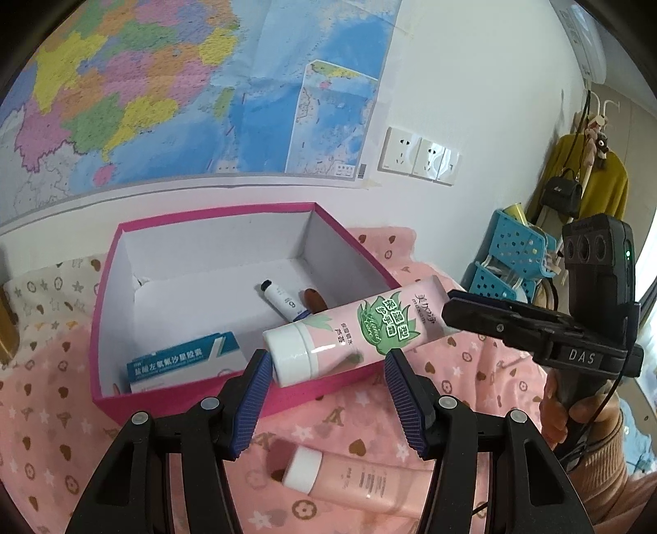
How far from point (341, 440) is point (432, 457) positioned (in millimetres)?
186

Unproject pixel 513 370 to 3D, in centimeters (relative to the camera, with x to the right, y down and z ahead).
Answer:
(29.4, 13.2, 31.3)

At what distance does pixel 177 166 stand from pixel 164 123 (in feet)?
0.216

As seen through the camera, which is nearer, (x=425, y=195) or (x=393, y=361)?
(x=393, y=361)

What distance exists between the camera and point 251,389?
3.35 inches

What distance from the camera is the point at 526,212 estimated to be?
2.836 ft

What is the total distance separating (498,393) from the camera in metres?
0.276

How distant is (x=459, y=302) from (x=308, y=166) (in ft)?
1.031

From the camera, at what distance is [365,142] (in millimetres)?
375

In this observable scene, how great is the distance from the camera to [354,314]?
0.453 feet

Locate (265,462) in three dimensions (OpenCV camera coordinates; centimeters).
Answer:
(-5.8, 15.7, 18.4)

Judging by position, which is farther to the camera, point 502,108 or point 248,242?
point 502,108

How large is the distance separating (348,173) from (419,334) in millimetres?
338

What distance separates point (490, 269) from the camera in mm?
784

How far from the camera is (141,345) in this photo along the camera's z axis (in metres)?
0.232

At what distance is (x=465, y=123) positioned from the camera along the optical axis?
0.426 m

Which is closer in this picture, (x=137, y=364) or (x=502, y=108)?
(x=137, y=364)

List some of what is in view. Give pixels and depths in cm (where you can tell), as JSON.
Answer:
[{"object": "blue-and-white carton", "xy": [184, 362], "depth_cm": 19.4}, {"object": "small white tube", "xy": [283, 304], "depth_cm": 31.8}, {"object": "pink box", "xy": [102, 329]}, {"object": "pink hand-cream tube", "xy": [369, 325], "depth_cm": 13.7}]
